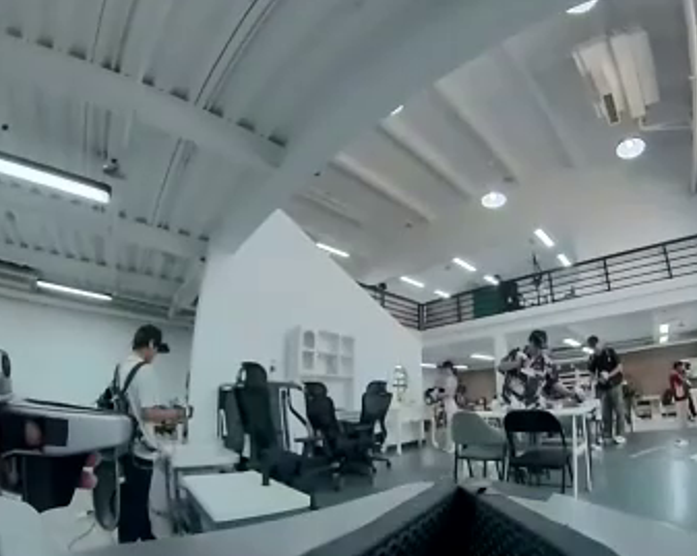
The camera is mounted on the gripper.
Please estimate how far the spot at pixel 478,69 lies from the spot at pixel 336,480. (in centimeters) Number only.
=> 592.6
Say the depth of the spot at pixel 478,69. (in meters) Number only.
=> 4.280
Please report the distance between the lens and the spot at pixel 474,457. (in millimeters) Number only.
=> 1995
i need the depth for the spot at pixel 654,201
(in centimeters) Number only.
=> 410.2
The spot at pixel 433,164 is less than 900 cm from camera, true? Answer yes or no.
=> yes
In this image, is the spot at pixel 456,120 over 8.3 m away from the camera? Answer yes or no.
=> no
